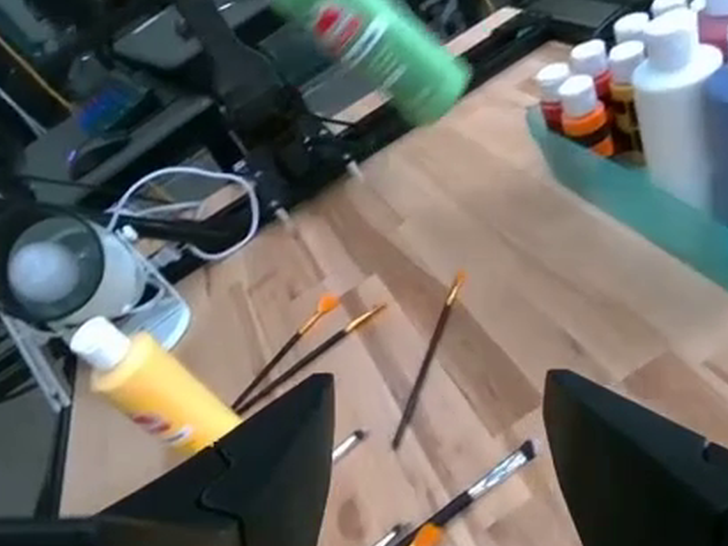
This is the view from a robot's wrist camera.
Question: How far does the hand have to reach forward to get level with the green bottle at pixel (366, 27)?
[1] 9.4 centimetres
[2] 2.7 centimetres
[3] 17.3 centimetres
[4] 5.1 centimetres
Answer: [3] 17.3 centimetres

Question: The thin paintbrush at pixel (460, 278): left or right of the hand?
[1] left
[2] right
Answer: [2] right

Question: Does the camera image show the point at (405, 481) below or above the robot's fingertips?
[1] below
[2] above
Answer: [1] below

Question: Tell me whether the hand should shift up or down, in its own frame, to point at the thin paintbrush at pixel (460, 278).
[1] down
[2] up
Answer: [1] down

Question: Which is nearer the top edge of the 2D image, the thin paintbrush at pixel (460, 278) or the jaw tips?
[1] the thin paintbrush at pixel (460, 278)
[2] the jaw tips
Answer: [1] the thin paintbrush at pixel (460, 278)

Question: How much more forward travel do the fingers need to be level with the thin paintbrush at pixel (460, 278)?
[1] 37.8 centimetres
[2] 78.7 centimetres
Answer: [1] 37.8 centimetres

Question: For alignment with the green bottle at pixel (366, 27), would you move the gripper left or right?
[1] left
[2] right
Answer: [1] left

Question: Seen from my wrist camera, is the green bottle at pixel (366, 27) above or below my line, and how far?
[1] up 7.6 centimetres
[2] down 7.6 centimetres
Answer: [1] up 7.6 centimetres

